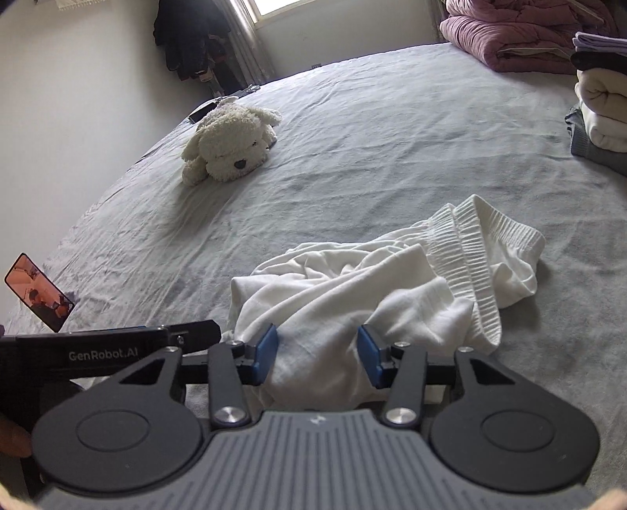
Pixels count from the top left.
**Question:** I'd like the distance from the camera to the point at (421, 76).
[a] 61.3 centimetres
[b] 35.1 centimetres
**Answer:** a

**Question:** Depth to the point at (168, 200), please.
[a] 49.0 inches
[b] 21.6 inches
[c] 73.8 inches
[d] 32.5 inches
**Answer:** b

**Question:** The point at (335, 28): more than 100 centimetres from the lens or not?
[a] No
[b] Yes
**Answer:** b

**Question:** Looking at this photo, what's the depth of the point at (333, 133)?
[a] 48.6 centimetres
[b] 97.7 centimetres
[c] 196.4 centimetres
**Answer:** a

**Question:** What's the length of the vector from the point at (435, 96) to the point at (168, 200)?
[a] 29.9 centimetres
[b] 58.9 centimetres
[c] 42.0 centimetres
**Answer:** b

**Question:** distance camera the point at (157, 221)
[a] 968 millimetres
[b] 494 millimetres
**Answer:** b

